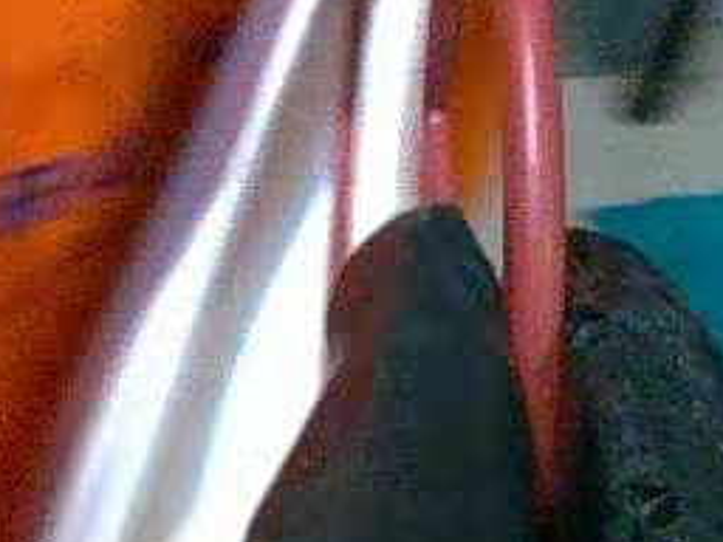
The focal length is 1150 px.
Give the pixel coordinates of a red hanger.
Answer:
[529,108]

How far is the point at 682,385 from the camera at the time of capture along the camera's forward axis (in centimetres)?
6.9

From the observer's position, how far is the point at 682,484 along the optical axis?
63mm

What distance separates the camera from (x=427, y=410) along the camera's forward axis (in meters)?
0.07

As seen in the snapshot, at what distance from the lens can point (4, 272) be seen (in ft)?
0.64

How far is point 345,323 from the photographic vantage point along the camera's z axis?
80 millimetres
